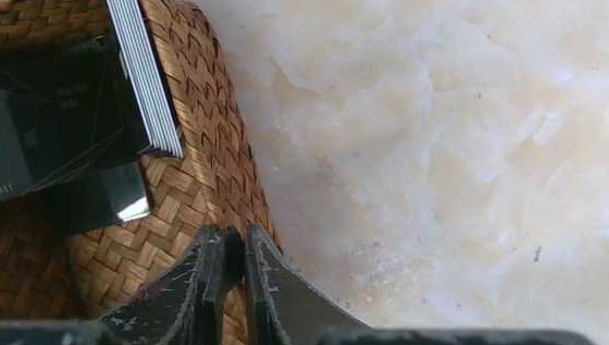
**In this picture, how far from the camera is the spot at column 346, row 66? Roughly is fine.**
212 mm.

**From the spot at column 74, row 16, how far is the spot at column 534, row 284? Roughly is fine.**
222 mm.

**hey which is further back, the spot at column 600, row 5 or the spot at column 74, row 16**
The spot at column 600, row 5.

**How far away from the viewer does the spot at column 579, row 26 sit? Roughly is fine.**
205 mm.

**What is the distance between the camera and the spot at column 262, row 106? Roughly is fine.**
216 mm.

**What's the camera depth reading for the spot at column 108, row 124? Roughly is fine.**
204 mm.

